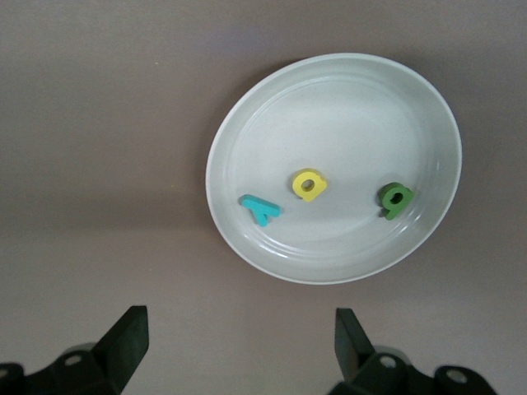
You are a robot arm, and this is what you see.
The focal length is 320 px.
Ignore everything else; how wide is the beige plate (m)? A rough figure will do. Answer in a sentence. Edge to edge, the beige plate spans 0.20 m.
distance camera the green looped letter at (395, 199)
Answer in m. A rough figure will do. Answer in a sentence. Looking through the camera, the green looped letter at (395, 199) is about 0.28 m away.
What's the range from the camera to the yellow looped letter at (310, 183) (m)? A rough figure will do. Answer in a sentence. In camera coordinates, the yellow looped letter at (310, 183) has a depth of 0.27 m.
